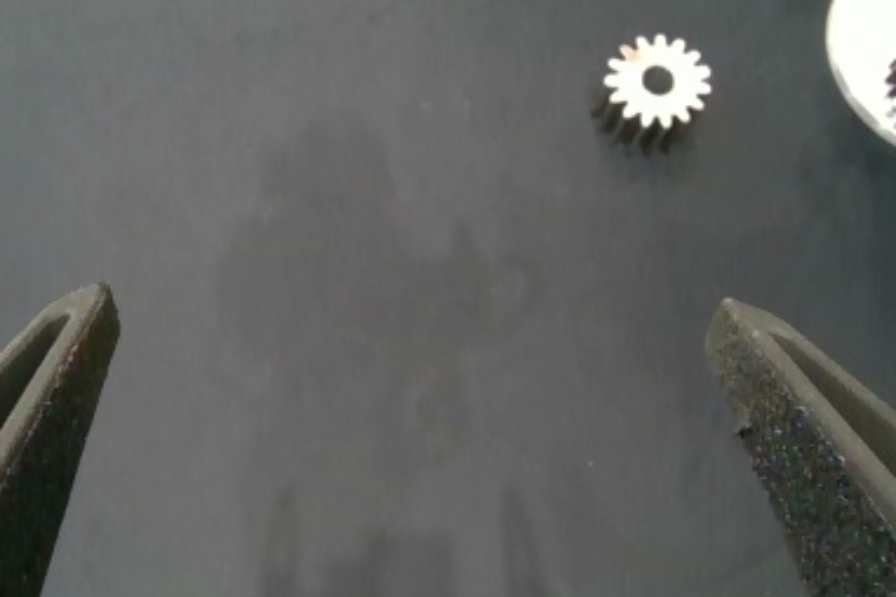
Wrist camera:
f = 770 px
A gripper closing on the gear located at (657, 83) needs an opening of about 49 millimeters.
